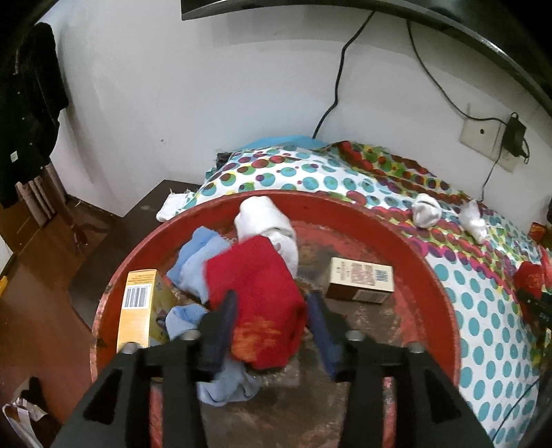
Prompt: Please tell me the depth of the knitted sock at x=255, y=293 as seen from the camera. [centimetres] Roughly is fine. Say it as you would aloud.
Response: fourteen centimetres

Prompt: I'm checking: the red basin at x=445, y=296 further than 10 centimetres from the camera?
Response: yes

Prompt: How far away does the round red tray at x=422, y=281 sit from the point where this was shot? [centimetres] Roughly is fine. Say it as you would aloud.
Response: seventeen centimetres

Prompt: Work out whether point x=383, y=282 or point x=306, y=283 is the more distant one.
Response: point x=306, y=283

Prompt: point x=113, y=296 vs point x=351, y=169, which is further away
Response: point x=351, y=169

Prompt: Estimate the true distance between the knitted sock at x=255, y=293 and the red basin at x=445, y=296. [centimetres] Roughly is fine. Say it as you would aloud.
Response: seventeen centimetres

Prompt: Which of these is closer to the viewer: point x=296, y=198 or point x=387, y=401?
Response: point x=387, y=401

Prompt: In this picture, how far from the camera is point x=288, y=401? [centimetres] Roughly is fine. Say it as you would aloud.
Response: thirteen centimetres

